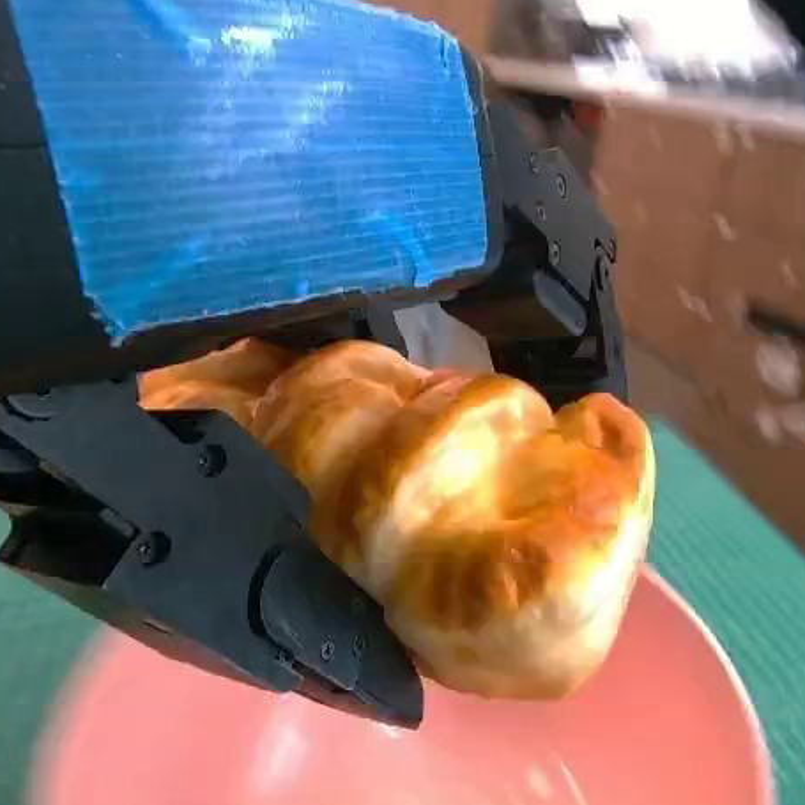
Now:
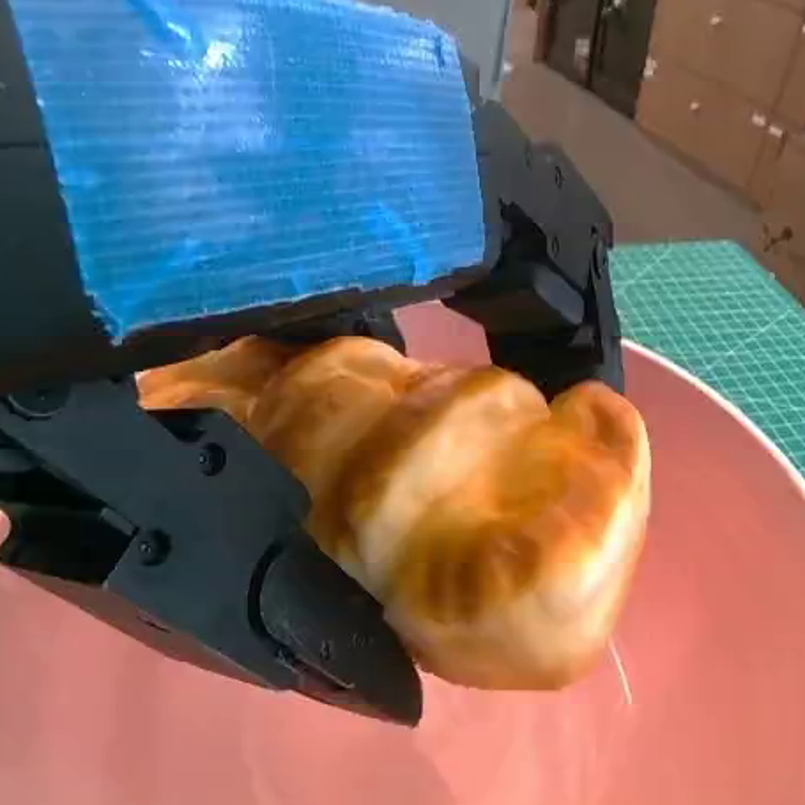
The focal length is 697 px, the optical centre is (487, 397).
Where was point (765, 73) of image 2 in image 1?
[688, 259]
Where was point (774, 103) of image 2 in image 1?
[701, 288]
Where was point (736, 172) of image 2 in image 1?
[671, 343]
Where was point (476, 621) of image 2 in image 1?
moved
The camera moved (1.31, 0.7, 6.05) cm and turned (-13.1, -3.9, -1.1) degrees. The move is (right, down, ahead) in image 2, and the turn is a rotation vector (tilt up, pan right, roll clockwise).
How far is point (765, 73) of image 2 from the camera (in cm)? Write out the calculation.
In image 1: (688, 259)
Lens distortion: small
With the camera's turn undone = (688, 259) rotated by (13.1, 3.9, 1.1) degrees = (763, 82)
Disparity in y = 82 - 73 = 9 px, too small to triangulate
Depth by eye: about 195.9 cm
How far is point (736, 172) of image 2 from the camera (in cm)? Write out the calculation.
In image 1: (671, 343)
Lens distortion: small
With the camera's turn undone = (671, 343) rotated by (13.1, 3.9, 1.1) degrees = (735, 178)
Disparity in y = 178 - 172 = 6 px, too small to triangulate
Depth by eye: about 212.0 cm
